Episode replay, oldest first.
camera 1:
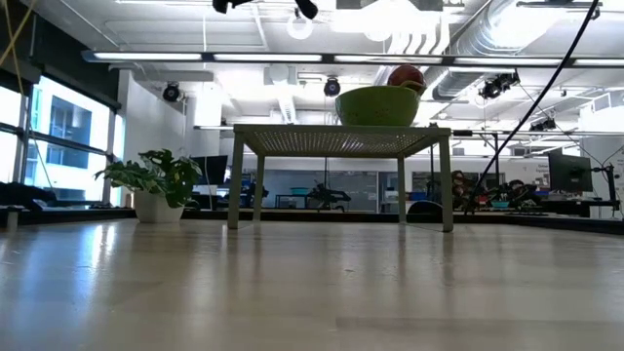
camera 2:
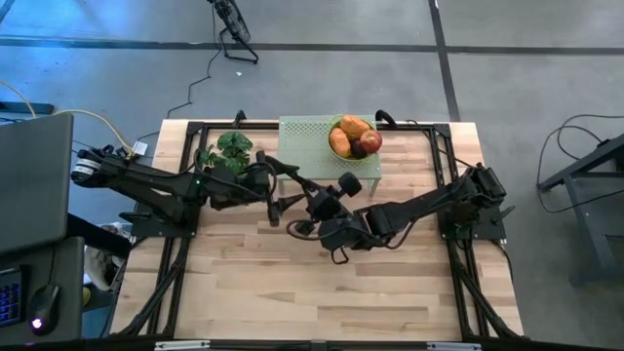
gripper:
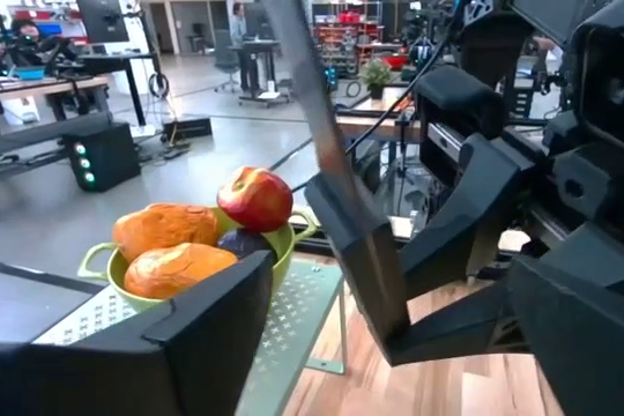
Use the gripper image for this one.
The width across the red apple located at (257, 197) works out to 2.5 inches.
